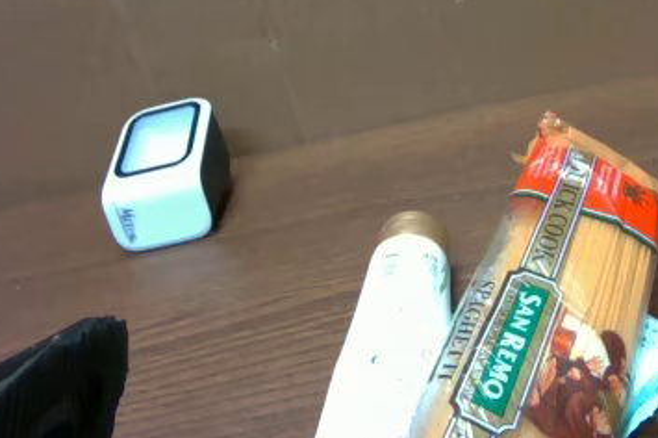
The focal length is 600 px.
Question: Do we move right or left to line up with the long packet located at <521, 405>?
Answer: right

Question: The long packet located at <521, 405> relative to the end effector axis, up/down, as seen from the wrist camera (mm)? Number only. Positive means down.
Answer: +119

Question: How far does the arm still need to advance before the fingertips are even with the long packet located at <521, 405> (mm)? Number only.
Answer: 93

